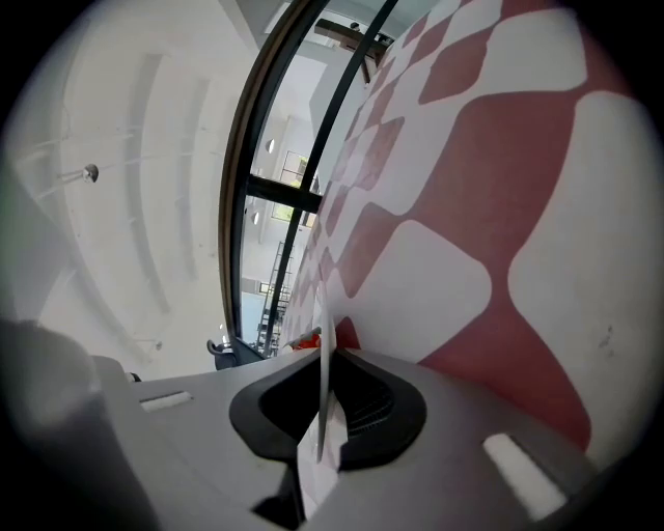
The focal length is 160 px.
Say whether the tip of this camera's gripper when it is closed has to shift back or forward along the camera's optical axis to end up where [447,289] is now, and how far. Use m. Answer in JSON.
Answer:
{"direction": "back", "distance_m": 0.045}

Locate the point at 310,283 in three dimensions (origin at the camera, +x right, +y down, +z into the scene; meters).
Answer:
(-0.042, 0.029, 0.297)

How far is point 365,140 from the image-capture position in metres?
0.18

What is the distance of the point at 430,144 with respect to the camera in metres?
0.08

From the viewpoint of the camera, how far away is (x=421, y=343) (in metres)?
0.07

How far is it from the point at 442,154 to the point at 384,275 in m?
0.09

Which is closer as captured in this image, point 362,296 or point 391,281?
point 391,281

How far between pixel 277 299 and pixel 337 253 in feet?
1.79

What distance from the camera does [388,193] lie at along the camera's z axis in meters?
0.12

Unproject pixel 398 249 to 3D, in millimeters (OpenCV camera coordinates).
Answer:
(43, -12, 97)

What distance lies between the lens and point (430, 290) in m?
0.07

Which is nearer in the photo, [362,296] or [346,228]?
[362,296]

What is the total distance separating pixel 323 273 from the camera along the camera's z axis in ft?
0.78

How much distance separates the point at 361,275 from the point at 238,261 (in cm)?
52.4

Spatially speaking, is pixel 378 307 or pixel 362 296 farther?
pixel 362 296

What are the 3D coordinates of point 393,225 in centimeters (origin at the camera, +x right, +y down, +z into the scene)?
(4.3, -3.1, 10.5)

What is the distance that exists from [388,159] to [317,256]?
19.9 cm

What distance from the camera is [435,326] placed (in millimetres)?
63

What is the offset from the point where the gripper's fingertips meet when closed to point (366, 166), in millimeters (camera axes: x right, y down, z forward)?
(47, -174, 57)

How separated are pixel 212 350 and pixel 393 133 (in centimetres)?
98.7

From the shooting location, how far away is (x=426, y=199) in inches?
3.12

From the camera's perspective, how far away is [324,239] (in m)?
0.27

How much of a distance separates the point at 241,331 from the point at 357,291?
842mm

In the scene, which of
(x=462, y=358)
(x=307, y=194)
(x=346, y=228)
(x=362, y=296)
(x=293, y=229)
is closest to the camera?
(x=462, y=358)

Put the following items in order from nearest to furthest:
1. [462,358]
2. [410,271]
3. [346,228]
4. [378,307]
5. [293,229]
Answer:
[462,358]
[410,271]
[378,307]
[346,228]
[293,229]

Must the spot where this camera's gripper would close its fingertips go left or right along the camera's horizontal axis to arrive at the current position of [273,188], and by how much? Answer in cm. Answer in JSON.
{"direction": "left", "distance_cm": 16.2}

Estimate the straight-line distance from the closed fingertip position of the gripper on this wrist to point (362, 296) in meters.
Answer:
0.05
